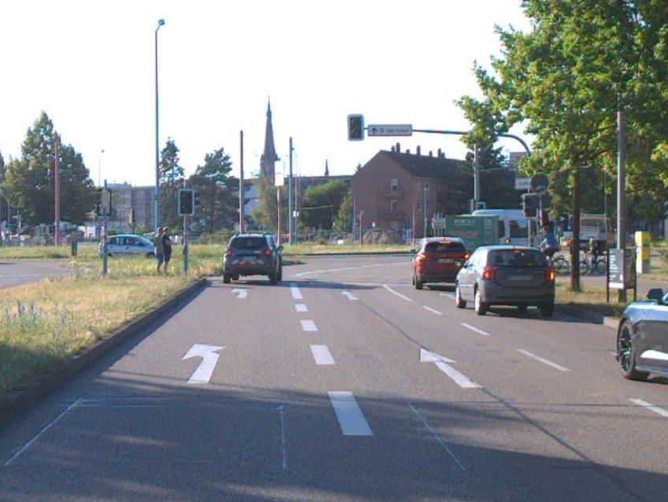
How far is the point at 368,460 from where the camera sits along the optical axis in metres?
9.26

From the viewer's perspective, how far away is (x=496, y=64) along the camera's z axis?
35.6 metres

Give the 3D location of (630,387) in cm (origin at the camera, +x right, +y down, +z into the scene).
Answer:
(328, 144, 1445)

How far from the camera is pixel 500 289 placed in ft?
90.0

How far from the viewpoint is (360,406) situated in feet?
40.3

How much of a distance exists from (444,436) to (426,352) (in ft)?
25.1

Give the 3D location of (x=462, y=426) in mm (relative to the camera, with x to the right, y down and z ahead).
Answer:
(1101, 1438, 11142)

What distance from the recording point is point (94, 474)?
8589mm

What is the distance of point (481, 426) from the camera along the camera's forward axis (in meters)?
11.0

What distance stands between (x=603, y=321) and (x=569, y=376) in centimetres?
1088

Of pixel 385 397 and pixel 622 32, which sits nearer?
pixel 385 397

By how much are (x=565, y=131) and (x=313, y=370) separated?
60.9ft

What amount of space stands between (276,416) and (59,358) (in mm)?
3603

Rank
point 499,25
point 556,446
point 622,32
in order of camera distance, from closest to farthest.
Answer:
point 556,446, point 622,32, point 499,25

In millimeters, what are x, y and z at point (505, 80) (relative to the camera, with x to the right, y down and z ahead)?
(4430, -4197, 33459)

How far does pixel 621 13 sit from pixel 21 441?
16.8 meters

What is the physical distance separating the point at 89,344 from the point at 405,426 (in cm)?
645

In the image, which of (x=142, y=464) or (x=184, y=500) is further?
(x=142, y=464)

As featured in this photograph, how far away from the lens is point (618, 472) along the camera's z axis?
891 cm

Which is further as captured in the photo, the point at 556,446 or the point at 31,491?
the point at 556,446

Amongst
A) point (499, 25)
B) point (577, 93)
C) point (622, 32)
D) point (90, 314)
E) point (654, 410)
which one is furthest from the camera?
point (499, 25)

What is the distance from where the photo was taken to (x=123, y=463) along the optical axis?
897 cm

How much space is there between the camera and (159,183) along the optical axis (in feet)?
174
